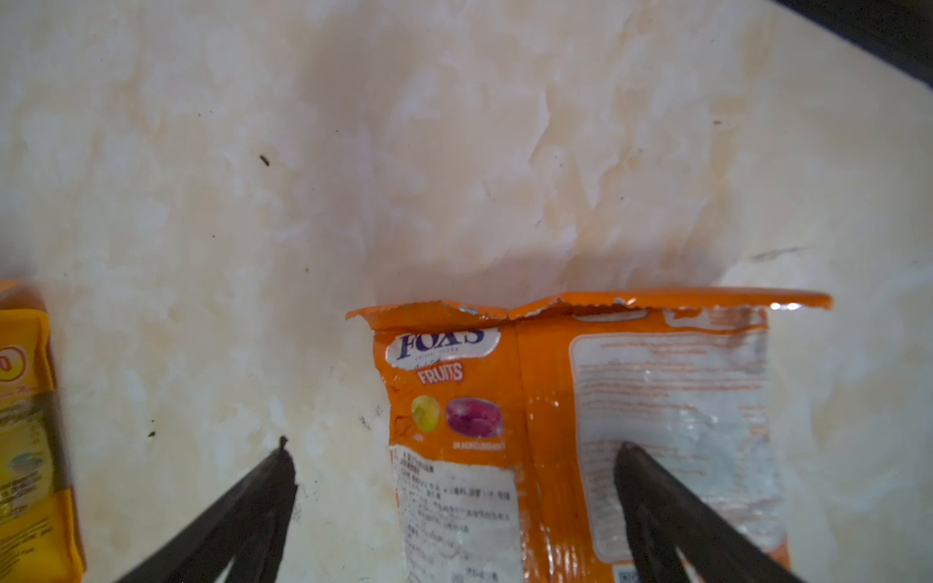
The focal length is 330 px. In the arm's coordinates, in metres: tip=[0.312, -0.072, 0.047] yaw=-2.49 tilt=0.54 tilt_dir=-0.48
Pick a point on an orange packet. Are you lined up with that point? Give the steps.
Orange packet: at (523, 389)
Where the gripper would land: (455, 448)
Gap right in the image ≈ 0.021 m
Gap up in the image ≈ 0.019 m
Image right, in the arm's axes = (cos(yaw), sin(yaw)) = (cos(-2.49), sin(-2.49)) = (-0.795, -0.606)
Image up, in the arm's axes = (-sin(yaw), cos(yaw)) = (0.606, -0.795)
Move = gap right × image right + gap up × image up = 0.021 × (-0.795, -0.606) + 0.019 × (0.606, -0.795) = (-0.005, -0.028) m
New position = tip + move = (0.312, -0.072) + (-0.005, -0.028) = (0.307, -0.100) m
Length of the move = √((-0.005)² + (-0.028)²) = 0.028 m
Lined up (within 0.02 m)? 0.028 ≥ 0.02, so no
